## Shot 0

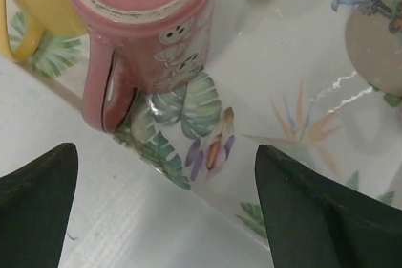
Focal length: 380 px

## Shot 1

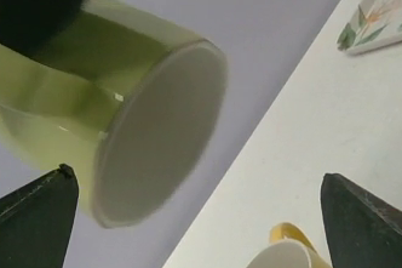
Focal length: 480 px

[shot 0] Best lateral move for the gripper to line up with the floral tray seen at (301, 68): right.
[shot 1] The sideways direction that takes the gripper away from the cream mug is right.
